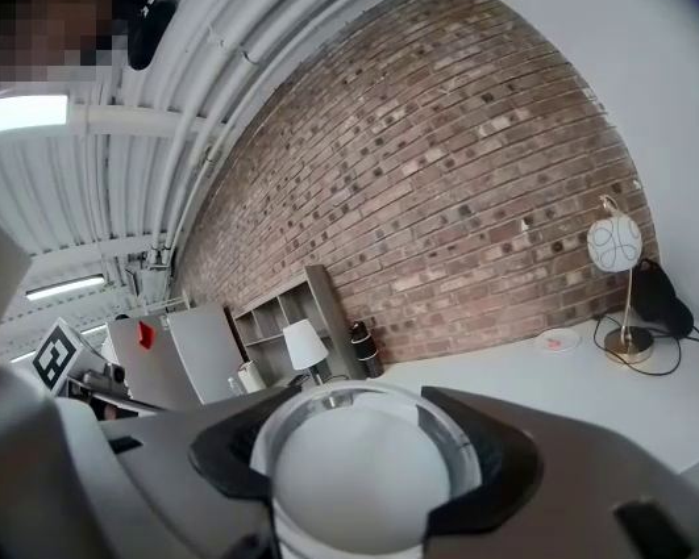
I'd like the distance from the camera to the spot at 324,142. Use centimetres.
About 88.8 centimetres
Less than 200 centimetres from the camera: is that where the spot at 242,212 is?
Yes
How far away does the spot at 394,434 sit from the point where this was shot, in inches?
About 3.0 inches
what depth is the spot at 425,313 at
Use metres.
About 0.769 metres
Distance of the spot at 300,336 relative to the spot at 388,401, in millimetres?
About 727 millimetres
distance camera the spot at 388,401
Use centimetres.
About 8.5 centimetres
